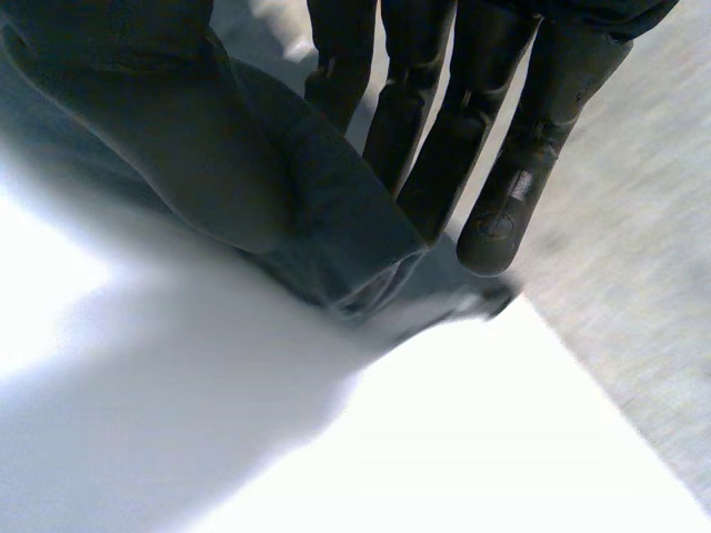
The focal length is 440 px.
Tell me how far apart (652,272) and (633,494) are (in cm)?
22.2

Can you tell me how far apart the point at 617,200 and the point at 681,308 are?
12.8cm

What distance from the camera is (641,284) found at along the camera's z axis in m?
0.46

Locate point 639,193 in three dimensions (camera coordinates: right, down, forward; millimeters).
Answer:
(304, -73, 458)

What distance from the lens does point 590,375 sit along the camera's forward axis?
495 millimetres

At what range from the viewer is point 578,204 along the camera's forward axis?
48.8 centimetres

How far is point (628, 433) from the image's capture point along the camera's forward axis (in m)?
0.48

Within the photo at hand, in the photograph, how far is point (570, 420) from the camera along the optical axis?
0.43 metres

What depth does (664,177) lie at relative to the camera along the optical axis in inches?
17.55

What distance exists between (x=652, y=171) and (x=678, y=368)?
0.21 m

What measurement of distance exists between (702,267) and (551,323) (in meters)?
0.16

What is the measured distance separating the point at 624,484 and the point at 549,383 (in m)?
0.11

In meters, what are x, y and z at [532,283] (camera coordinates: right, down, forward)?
(0.215, 0.025, 0.519)

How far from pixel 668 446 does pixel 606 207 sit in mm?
265

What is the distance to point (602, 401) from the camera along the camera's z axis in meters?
0.49

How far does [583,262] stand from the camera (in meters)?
0.49

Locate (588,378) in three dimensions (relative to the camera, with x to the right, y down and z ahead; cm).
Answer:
(27.0, 13.2, 49.6)

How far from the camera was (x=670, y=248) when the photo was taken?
1.470ft
